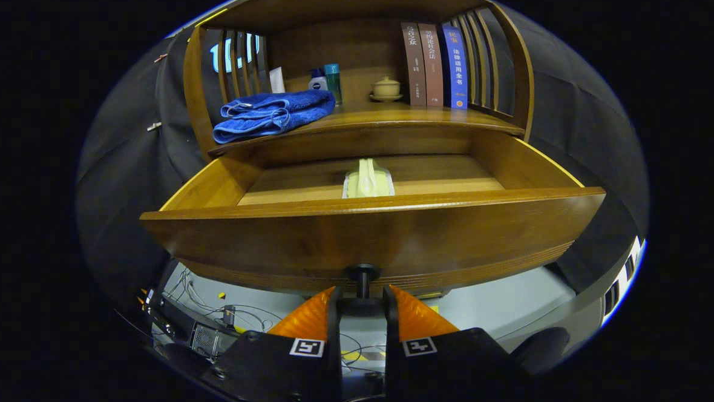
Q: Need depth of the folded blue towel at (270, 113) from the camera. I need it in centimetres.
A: approx. 24.9 centimetres
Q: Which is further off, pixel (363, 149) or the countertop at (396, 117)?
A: pixel (363, 149)
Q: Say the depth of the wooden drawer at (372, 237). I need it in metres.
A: approx. 0.113 metres
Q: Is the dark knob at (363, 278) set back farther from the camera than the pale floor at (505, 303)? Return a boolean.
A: false
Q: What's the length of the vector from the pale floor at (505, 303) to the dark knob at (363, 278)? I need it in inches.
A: approx. 25.6 inches
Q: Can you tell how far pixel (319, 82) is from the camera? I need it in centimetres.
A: approx. 42.9 centimetres
